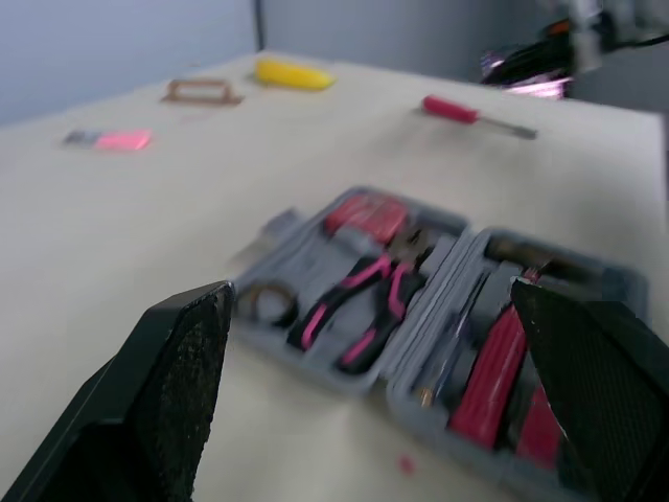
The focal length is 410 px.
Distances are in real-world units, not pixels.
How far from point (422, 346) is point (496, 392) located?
0.045 metres

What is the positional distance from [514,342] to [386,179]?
0.241m

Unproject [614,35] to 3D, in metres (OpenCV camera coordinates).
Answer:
(0.266, -0.210, 0.389)

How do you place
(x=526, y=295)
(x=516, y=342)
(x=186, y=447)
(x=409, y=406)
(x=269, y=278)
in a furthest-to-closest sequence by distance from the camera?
(x=269, y=278) → (x=516, y=342) → (x=409, y=406) → (x=526, y=295) → (x=186, y=447)

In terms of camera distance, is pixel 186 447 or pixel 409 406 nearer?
pixel 186 447

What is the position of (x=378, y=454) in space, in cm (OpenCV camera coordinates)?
(2.1, 10.1, 20.6)

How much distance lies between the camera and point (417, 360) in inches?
9.13

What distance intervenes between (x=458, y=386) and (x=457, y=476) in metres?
0.046

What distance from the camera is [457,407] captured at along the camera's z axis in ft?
0.699

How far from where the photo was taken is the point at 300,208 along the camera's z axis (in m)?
0.390

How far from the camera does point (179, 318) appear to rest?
7.2 centimetres

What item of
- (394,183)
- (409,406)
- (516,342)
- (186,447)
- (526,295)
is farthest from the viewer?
(394,183)

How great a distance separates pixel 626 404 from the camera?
0.211ft

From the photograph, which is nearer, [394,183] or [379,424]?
[379,424]

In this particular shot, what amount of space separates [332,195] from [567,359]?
0.343 meters

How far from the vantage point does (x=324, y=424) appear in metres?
0.218

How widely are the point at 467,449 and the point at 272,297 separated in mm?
148

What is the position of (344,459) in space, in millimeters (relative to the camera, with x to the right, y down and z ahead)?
(4, 102, 203)

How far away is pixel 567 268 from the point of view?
299mm

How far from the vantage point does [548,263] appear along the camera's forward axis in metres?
0.302

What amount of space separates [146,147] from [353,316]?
0.380 meters

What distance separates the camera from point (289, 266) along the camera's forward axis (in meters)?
0.308
